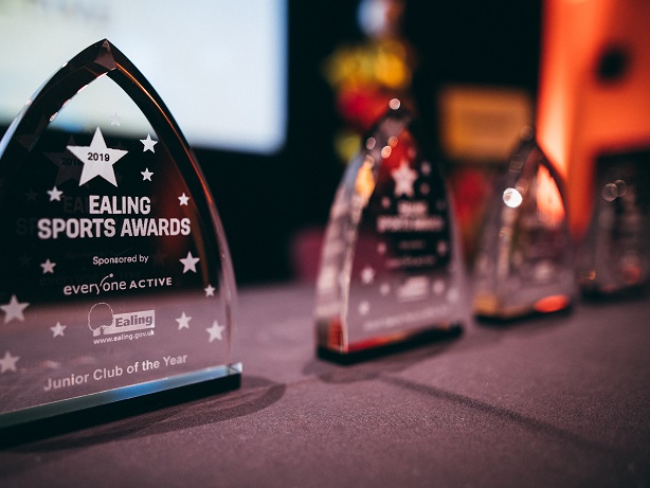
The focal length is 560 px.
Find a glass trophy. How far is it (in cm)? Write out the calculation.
Position in the image: (87, 259)
Opposite edges: (52, 415), (131, 66)
Apparent span = sqrt((131 - 52)^2 + (415 - 66)^2) = 358 px
Actual span ≈ 16.7 cm
Distance = focal length * actual span / apparent span = 560 * 16.7 / 358 = 26.1 cm
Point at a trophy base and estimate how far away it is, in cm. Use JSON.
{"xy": [91, 410], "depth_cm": 25.1}
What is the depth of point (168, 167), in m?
0.281
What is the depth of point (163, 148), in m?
0.280
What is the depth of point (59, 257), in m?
0.251
